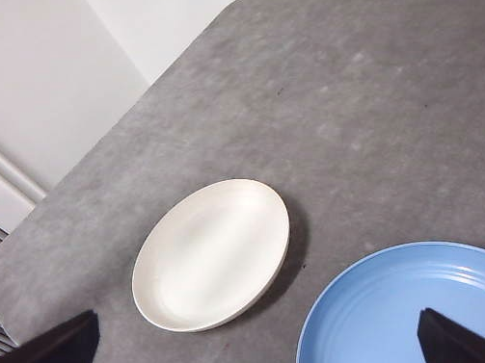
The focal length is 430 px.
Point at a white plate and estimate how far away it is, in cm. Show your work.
Location: (213, 254)
Opposite edges: (148, 320), (275, 192)
Apparent size = √((275 − 148)² + (320 − 192)²) = 180 px
True size ≈ 19.2 cm
Depth = focal length × true size ÷ apparent size = 430 × 19.2 ÷ 180 = 45.9 cm
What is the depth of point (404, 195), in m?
0.433
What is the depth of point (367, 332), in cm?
36.2
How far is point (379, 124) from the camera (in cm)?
50.8
